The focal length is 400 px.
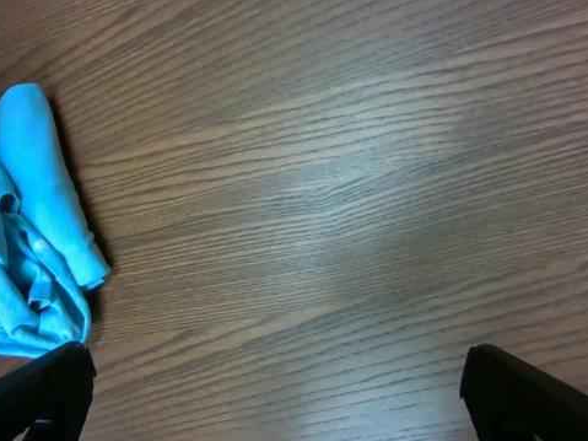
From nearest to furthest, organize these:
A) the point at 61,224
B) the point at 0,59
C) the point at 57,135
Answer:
1. the point at 61,224
2. the point at 57,135
3. the point at 0,59

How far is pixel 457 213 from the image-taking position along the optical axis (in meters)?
0.296

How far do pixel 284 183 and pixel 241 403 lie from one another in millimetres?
186

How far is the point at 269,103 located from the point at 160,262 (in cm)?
16.3

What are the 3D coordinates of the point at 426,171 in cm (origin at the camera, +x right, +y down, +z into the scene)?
(9.8, -3.6, 29.9)

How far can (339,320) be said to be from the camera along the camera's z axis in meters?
0.313

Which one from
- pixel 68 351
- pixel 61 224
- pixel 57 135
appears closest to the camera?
pixel 68 351

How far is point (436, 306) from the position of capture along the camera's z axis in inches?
11.82

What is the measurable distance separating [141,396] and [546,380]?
0.351m

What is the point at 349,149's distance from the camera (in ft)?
1.012

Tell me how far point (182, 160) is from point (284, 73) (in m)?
0.111

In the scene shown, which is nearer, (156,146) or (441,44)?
(441,44)

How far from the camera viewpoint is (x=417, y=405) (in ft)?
0.998

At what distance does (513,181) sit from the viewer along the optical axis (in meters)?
0.289

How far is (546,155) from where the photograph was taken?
0.284 meters

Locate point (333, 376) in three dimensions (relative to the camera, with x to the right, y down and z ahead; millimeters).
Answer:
(31, 123, 315)

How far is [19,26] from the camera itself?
1.180 feet

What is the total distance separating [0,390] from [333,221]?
0.261 m

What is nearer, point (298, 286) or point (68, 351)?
point (68, 351)

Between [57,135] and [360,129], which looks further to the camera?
[57,135]

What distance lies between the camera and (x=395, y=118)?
0.302 m

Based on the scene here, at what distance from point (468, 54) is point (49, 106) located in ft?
1.131

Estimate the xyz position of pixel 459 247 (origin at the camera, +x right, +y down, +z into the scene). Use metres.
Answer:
(0.121, 0.020, 0.296)
